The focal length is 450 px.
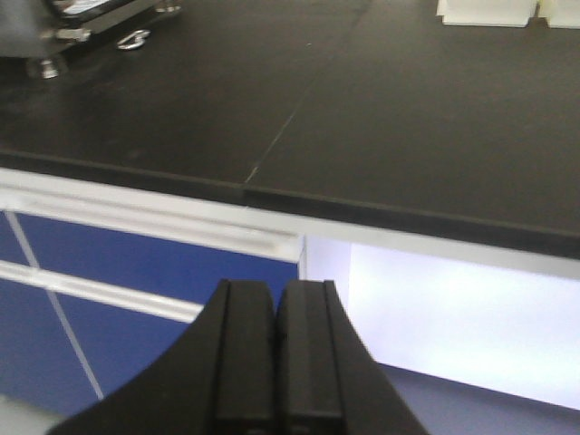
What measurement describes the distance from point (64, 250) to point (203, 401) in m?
0.648

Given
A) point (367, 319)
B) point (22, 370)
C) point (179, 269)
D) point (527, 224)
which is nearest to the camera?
point (527, 224)

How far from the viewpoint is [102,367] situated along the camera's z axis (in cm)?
83.5

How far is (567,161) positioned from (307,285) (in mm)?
413

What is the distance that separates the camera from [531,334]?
106.4 centimetres

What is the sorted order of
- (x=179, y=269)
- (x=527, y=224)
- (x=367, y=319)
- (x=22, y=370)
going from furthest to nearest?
1. (x=367, y=319)
2. (x=22, y=370)
3. (x=179, y=269)
4. (x=527, y=224)

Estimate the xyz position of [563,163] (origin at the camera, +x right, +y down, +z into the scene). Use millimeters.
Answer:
(267, -32, 424)

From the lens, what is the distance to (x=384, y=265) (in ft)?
3.564

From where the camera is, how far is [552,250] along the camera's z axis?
14.09 inches

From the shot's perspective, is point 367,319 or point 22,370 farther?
point 367,319

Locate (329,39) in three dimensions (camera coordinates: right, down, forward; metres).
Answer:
(0.082, -0.261, 0.740)

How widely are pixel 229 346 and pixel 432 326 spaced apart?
1208mm

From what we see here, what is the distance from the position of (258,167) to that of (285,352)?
15.11 inches

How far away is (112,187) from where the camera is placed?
1.637ft

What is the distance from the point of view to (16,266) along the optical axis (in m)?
0.723

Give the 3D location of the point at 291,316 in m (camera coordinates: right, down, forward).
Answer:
(0.003, 0.027, 0.101)

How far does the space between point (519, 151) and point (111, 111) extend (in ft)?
1.573

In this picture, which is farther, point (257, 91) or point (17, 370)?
point (17, 370)

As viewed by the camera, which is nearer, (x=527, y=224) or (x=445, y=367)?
(x=527, y=224)

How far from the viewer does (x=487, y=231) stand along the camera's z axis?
37.2 cm

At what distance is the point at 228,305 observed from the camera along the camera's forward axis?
107mm

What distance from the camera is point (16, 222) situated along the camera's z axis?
2.111ft

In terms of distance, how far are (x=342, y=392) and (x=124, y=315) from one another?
0.663 m
